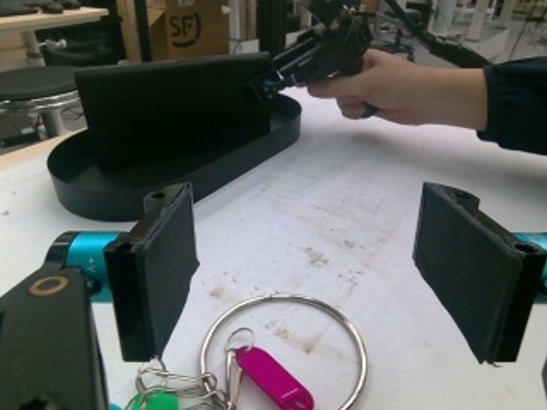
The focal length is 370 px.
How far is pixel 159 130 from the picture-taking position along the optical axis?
1.261 feet

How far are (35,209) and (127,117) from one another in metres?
0.12

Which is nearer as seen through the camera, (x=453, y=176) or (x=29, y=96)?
(x=453, y=176)

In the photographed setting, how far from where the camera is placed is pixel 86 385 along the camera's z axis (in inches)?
1.83

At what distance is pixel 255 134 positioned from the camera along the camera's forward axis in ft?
1.41

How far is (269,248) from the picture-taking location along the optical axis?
276 mm

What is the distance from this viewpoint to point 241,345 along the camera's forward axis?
206 mm

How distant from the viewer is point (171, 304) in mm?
88

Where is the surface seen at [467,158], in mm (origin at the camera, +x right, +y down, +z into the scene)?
(215, -52, 409)

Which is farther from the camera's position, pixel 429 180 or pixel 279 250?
pixel 429 180

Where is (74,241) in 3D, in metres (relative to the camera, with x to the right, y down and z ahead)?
(-0.045, 0.008, 0.083)

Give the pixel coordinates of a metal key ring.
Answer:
(282, 342)

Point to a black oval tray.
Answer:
(170,181)

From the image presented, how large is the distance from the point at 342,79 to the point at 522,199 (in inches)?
8.15

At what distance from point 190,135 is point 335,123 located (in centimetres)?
19.5

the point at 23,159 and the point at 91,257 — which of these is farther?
the point at 23,159

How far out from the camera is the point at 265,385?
17.7 cm

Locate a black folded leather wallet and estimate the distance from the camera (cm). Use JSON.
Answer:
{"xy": [171, 106], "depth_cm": 38.8}

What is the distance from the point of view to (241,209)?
1.043ft

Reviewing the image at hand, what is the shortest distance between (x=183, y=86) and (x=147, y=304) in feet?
1.17
